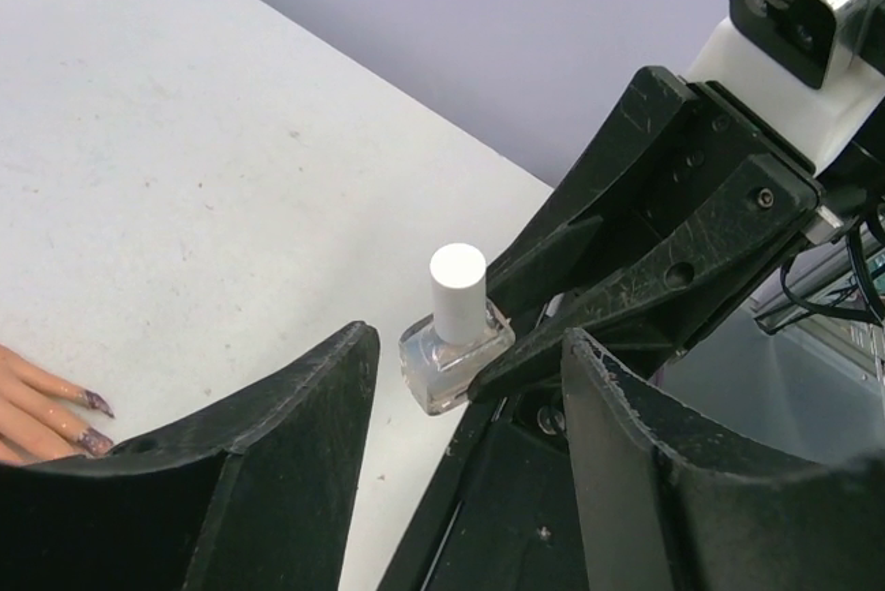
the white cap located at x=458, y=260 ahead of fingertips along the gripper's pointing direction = 22 mm.
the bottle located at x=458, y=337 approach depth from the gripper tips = 16 mm.
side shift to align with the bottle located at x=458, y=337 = Left 3 mm.
